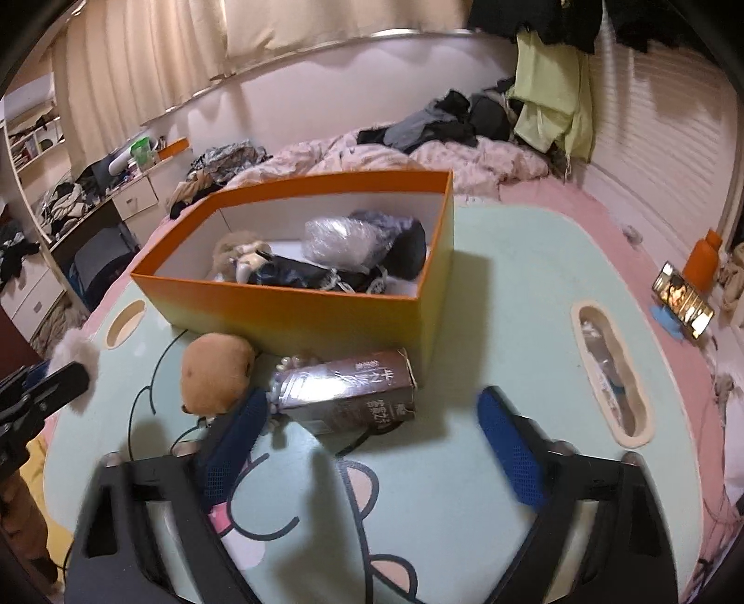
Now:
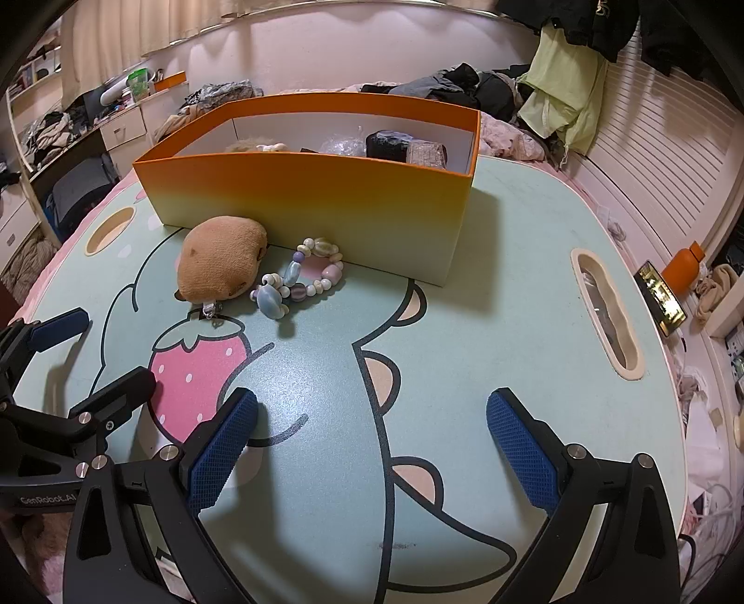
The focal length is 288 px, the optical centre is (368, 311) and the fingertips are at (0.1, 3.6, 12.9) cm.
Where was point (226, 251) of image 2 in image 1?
[217, 373]
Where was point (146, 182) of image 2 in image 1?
[146, 291]
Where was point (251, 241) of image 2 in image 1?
[239, 360]
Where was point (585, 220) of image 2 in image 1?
[587, 260]
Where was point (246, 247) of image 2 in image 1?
[234, 366]
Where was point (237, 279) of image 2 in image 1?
[229, 398]
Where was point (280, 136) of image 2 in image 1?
[267, 225]
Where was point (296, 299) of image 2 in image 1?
[284, 413]
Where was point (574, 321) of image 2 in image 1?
[572, 396]
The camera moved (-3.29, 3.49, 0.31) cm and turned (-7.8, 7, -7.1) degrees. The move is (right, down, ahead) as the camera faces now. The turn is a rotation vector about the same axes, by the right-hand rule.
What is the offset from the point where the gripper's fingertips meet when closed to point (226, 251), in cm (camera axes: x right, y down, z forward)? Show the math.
Match in image 1: (217, 373)
Lens distortion: too large to triangulate
Depth by eye ≈ 13.1 cm
Right of the camera ≈ -7.2 cm
Down from the camera ≈ -3.0 cm
Offset = (right, down, depth) - fingertips = (-7.2, -3.0, 13.1) - (0.1, 3.6, 12.9) = (-7.3, -6.6, 0.2) cm
Between the fingers? no
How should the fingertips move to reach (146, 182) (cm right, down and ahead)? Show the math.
Match in image 1: (146, 291)
Lens distortion: too large to triangulate
Depth by eye ≈ 15.5 cm
Right of the camera ≈ -17.1 cm
Down from the camera ≈ -10.0 cm
Offset = (right, down, depth) - fingertips = (-17.1, -10.0, 15.5) - (0.1, 3.6, 12.9) = (-17.2, -13.6, 2.6) cm
Between the fingers? no
